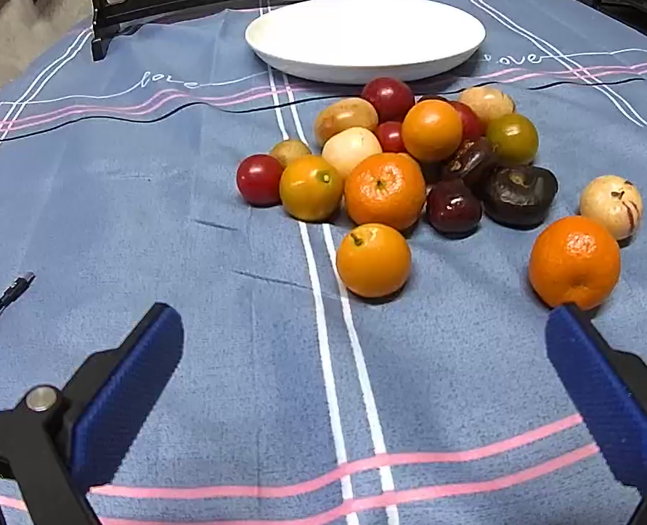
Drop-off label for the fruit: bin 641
Find the depth of point (628, 5). (in centimetres) Tell me briefly.
Its depth is about 96.7 cm.

If I'm looking through this camera, how far away is the small smooth orange fruit near (372, 259) (centimetres)? Tell me briefly.
19.8 cm.

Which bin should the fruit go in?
The fruit should go in bin 641.

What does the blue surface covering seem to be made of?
Woven fabric

Identify whichever of point (356, 111) and point (460, 515) lies farther from the camera. Tell me briefly.
Point (356, 111) is the more distant one.

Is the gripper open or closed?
The gripper is open, with its two jaws wide apart.

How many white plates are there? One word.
One

